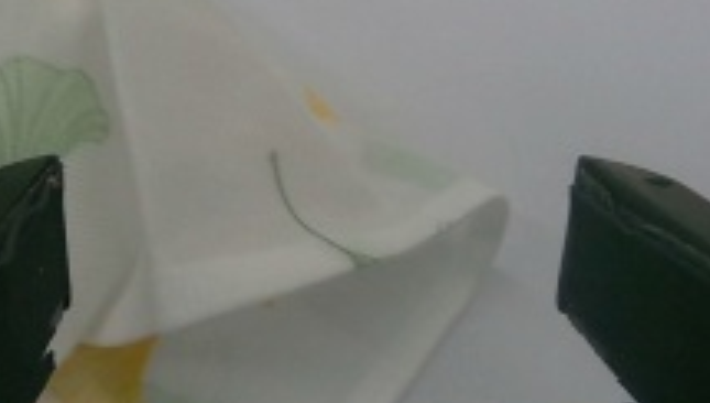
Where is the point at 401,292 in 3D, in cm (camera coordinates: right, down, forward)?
(1.2, 2.5, 20.7)

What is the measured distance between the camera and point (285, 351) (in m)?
0.193

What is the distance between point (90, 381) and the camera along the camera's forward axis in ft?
0.598

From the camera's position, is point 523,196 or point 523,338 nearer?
point 523,338

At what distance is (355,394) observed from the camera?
189 mm

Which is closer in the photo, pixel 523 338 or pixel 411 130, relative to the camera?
pixel 523 338

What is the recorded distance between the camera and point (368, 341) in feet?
0.648

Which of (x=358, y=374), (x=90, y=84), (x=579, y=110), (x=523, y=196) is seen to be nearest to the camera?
(x=90, y=84)

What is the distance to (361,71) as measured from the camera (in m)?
0.256

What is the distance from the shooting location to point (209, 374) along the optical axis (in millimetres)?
187

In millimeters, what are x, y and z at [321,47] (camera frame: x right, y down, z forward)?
(-13, -56, 261)

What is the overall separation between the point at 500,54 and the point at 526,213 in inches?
2.73

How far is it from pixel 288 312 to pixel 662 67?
165 mm

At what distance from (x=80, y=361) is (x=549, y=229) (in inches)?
5.52

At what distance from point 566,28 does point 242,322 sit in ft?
0.553

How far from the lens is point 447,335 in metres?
0.201

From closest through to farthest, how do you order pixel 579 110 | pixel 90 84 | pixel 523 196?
1. pixel 90 84
2. pixel 523 196
3. pixel 579 110

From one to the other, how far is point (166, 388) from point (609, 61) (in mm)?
191

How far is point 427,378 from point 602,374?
0.046m

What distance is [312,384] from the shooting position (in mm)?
189

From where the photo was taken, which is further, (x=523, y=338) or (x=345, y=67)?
(x=345, y=67)

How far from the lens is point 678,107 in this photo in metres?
0.259

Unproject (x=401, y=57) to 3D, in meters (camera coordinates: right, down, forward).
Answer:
(0.016, -0.052, 0.262)
